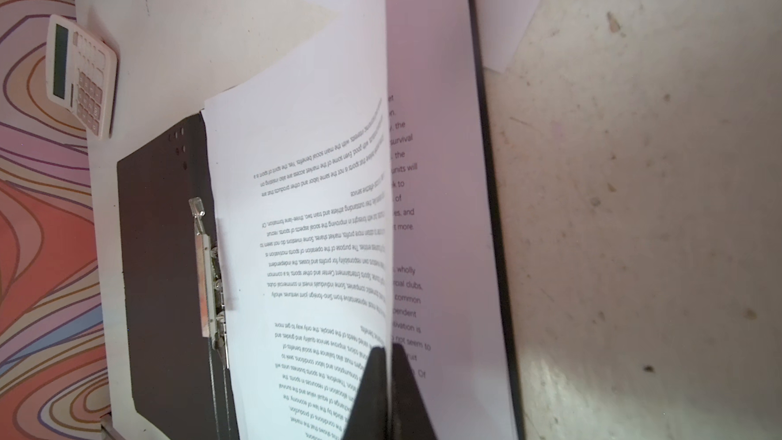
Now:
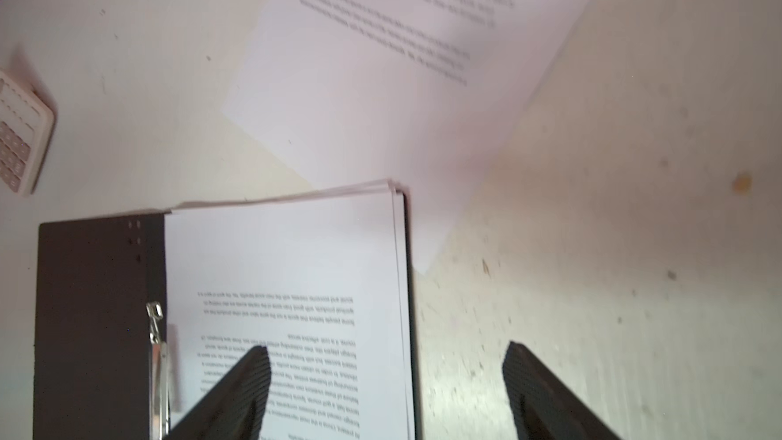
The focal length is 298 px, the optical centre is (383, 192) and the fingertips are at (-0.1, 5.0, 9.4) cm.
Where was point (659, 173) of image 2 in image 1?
out of view
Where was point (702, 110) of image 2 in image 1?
out of view
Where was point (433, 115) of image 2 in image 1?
out of view
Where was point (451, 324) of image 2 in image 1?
[553, 135]
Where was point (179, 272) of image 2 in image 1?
[223, 164]
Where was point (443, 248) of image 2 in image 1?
[534, 23]
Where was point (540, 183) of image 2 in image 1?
out of view
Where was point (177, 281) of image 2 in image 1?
[222, 173]
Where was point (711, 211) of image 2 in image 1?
out of view
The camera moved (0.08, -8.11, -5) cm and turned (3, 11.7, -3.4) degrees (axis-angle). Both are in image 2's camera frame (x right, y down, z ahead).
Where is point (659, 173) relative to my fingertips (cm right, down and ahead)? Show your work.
In image 1: out of view, so can't triangulate
Estimated depth ≈ 13.5 cm
Right of the camera = (x - centre x) * depth / focal length = (659 - 383) * 13.5 / 298 = 12.5 cm
Down from the camera = (y - centre y) * depth / focal length = (173 - 192) * 13.5 / 298 = -0.9 cm
From the fingertips = (right, down, depth) - fingertips = (12.5, -0.9, 13.5) - (-0.1, 5.0, 9.4) = (12.6, -5.9, 4.1) cm
Is that point where the fingertips would close? no
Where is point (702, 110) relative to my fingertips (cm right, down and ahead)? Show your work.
In image 1: out of view, so can't triangulate
Estimated depth ≈ 13.0 cm
Right of the camera ≈ 14.0 cm
Down from the camera ≈ -3.4 cm
From the fingertips = (right, down, depth) - fingertips = (14.0, -3.4, 13.0) - (-0.1, 5.0, 9.4) = (14.1, -8.4, 3.6) cm
Is that point where the fingertips would close? no
